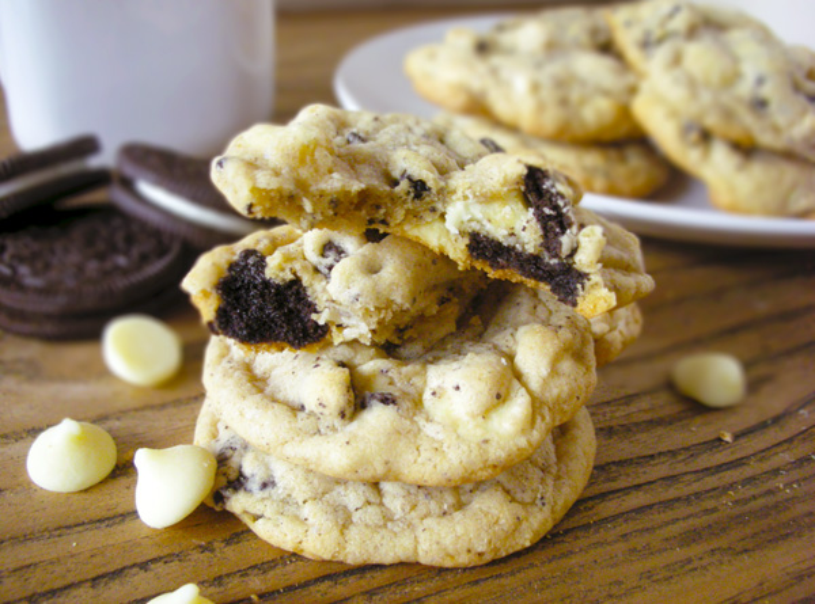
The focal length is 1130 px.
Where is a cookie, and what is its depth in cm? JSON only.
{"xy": [436, 200], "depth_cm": 17.0}
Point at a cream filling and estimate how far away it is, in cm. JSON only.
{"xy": [193, 211], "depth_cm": 25.6}
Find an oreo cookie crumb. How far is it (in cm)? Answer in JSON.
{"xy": [530, 266], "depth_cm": 17.1}
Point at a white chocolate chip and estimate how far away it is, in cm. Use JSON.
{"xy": [71, 456], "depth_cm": 18.4}
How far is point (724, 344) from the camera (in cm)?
24.9
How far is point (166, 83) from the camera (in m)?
0.279
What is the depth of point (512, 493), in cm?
17.7
